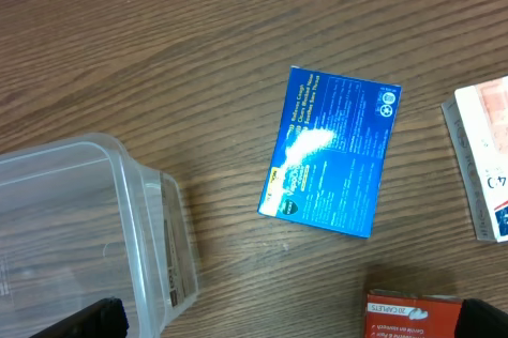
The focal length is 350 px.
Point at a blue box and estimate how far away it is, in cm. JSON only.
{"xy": [322, 187], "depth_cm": 24.7}
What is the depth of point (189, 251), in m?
0.27
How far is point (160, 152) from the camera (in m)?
0.30
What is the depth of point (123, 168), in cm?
18.8
